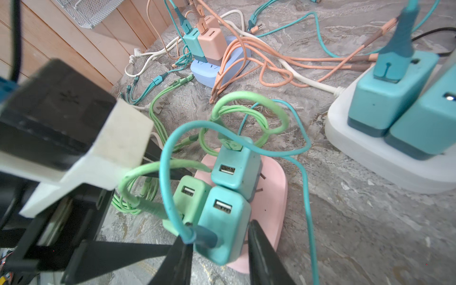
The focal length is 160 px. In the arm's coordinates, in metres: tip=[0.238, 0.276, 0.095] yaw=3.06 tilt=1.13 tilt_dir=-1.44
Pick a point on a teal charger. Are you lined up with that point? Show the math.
Teal charger: at (227, 210)
Going straight down, the gripper lands at: (215, 230)
Gap right in the picture ≈ 0.006 m
Gap up in the picture ≈ 0.011 m
Picture right, in the arm's axes = (cos(yaw), sin(yaw)) = (cos(3.06), sin(3.06)) = (-0.997, 0.082)
Picture up, in the arm's axes = (-sin(yaw), cos(yaw)) = (-0.082, -0.997)
Move = gap right × picture right + gap up × picture up = 0.006 × (-0.997, 0.082) + 0.011 × (-0.082, -0.997) = (-0.007, -0.010) m
Target = tip + move = (0.238, 0.276) + (-0.007, -0.010) = (0.231, 0.266) m
Length of the move = √((-0.007)² + (-0.010)²) = 0.012 m
Lined up (within 0.02 m)? 0.012 < 0.02, so yes
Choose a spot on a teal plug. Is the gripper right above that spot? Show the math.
Teal plug: at (236, 171)
Going straight down, the gripper lands at: (215, 230)
Gap right in the picture ≈ 0.014 m
Gap up in the picture ≈ 0.035 m
Picture right, in the arm's axes = (cos(yaw), sin(yaw)) = (cos(3.06), sin(3.06)) = (-0.997, 0.082)
Picture up, in the arm's axes = (-sin(yaw), cos(yaw)) = (-0.082, -0.997)
Move = gap right × picture right + gap up × picture up = 0.014 × (-0.997, 0.082) + 0.035 × (-0.082, -0.997) = (-0.017, -0.034) m
Target = tip + move = (0.238, 0.276) + (-0.017, -0.034) = (0.221, 0.242) m
Length of the move = √((-0.017)² + (-0.034)²) = 0.038 m
Lined up (within 0.02 m)? 0.038 ≥ 0.02, so no
